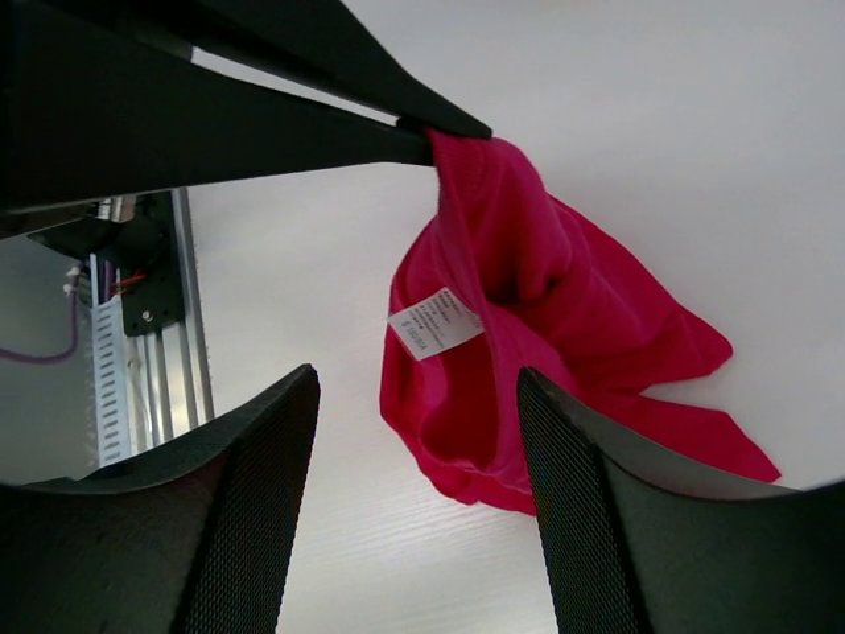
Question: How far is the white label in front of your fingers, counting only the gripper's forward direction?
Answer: 1.9 inches.

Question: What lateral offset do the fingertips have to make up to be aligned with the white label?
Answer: 0.3 inches right.

